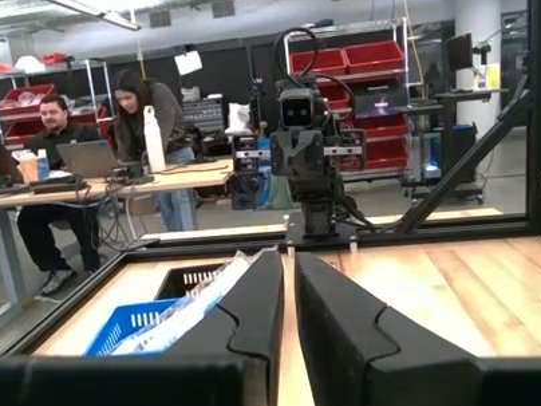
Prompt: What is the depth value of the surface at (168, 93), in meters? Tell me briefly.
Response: The depth of the surface at (168, 93) is 2.67 metres.

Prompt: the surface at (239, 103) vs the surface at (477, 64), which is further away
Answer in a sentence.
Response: Between the surface at (239, 103) and the surface at (477, 64), the object deeper in the scene is the surface at (239, 103).

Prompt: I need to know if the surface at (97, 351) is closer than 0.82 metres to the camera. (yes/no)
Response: yes

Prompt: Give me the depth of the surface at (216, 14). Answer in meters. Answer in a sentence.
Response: The distance from the camera to the surface at (216, 14) is 4.53 metres.

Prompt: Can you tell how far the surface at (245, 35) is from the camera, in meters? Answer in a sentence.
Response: The distance between the lens and the surface at (245, 35) is 4.56 metres.

